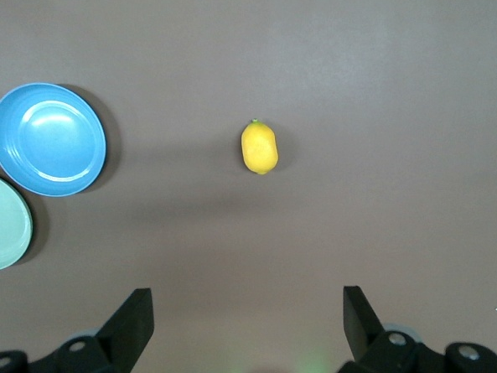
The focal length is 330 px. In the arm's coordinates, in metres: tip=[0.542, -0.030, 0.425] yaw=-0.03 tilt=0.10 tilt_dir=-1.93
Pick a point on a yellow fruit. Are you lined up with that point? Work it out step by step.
Yellow fruit: pixel (260, 150)
Spot straight below the gripper: (268, 161)
Gap right in the picture: about -0.013 m
Gap up in the picture: about 0.019 m
Picture right, in the arm's axes = (cos(yaw), sin(yaw)) = (cos(-0.03), sin(-0.03)) = (1.000, -0.030)
Picture up, in the arm's axes = (-sin(yaw), cos(yaw)) = (0.030, 1.000)
Move = gap right * picture right + gap up * picture up = -0.013 * (1.000, -0.030) + 0.019 * (0.030, 1.000) = (-0.012, 0.019) m
New position = tip + move = (0.542, -0.030) + (-0.012, 0.019) = (0.530, -0.011) m
Distance to move = sqrt((-0.012)^2 + 0.019^2) = 0.022 m
Lined up (within 0.02 m)? 0.022 >= 0.02, so no
